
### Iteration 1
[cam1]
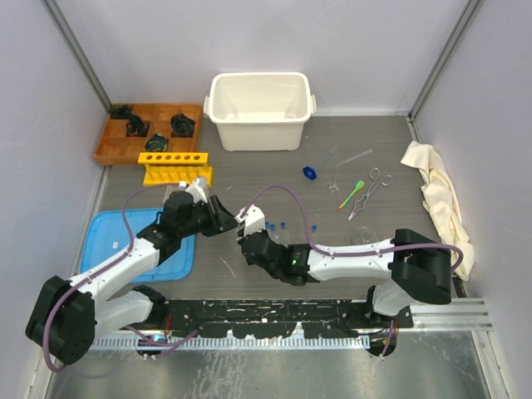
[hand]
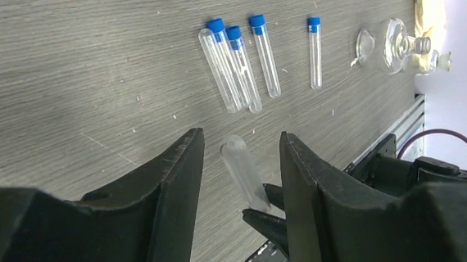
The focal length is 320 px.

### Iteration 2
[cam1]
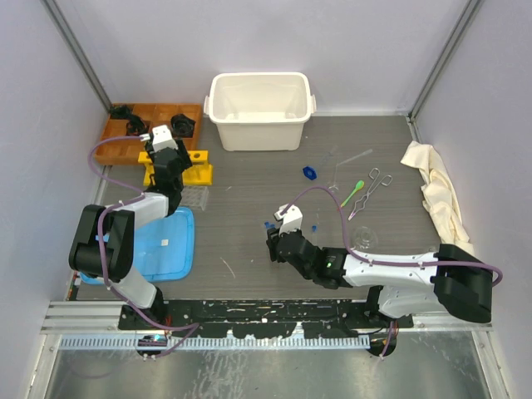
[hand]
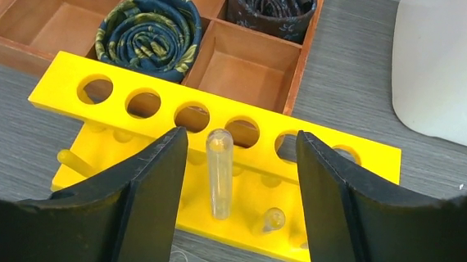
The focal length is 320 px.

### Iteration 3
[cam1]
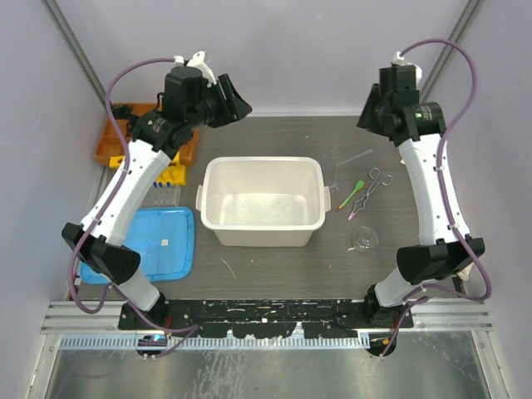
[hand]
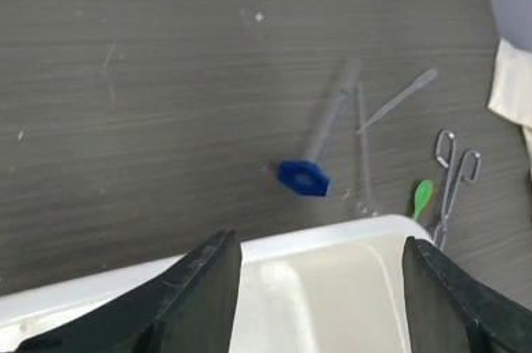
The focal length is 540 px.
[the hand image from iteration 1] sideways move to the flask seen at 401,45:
Right: 214 mm
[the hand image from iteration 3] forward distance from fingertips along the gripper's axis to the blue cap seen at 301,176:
261 mm
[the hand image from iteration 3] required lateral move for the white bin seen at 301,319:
Left
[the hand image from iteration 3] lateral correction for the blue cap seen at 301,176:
Left
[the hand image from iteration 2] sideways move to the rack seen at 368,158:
Right: 76 mm
